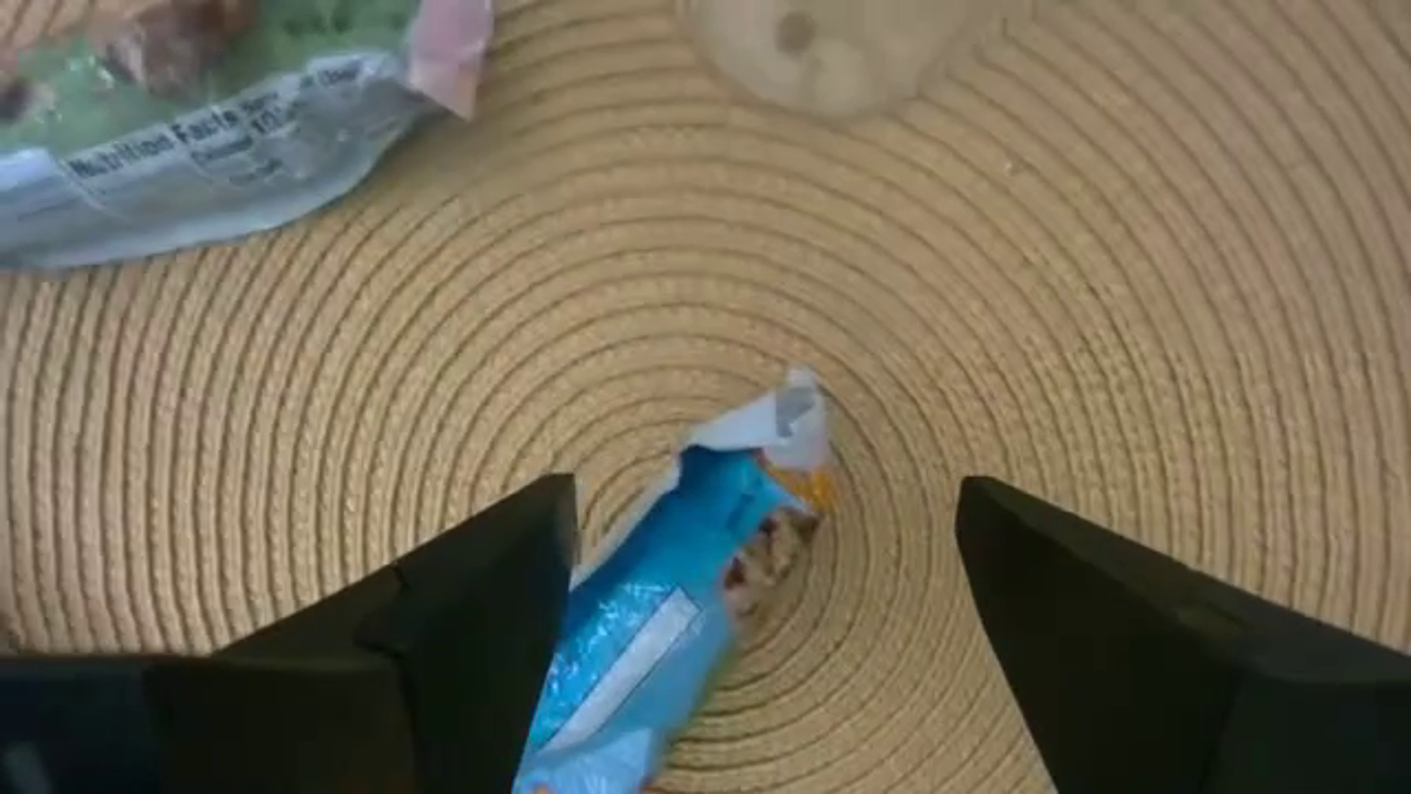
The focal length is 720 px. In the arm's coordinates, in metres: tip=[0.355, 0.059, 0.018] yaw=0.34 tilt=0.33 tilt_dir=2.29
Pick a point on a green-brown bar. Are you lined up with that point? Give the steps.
Green-brown bar: at (199, 133)
Going straight down, the gripper lands at: (771, 515)
Offset right in the picture ≈ -0.094 m
Offset up in the picture ≈ 0.060 m
Picture right, in the arm's axes = (cos(yaw), sin(yaw)) = (cos(0.34), sin(0.34)) = (0.943, 0.333)
Picture up, in the arm's axes = (-sin(yaw), cos(yaw)) = (-0.333, 0.943)
Move = offset right · picture right + offset up · picture up = -0.094 · (0.943, 0.333) + 0.060 · (-0.333, 0.943) = (-0.109, 0.025) m
Target = tip + move = (0.355, 0.059) + (-0.109, 0.025) = (0.246, 0.084) m
Length of the move = √((-0.109)² + 0.025²) = 0.112 m
Lined up (within 0.02 m)? 0.112 ≥ 0.02, so no
